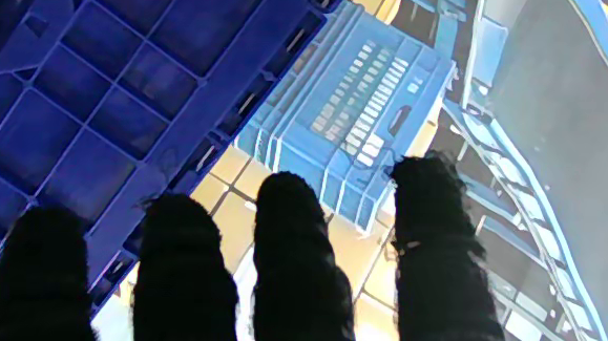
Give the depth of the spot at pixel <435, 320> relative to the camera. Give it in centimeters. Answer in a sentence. In this image, the depth of the spot at pixel <435, 320> is roughly 10.9 centimeters.
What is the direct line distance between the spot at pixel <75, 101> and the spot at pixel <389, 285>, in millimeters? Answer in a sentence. The estimated distance from the spot at pixel <389, 285> to the spot at pixel <75, 101> is 330 millimeters.
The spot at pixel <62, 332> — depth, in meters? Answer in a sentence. The spot at pixel <62, 332> sits 0.095 meters from the camera.
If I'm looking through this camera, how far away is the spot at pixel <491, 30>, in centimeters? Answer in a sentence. Relative to the camera, the spot at pixel <491, 30> sits at a depth of 57.9 centimeters.
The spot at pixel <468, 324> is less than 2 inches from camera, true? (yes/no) No
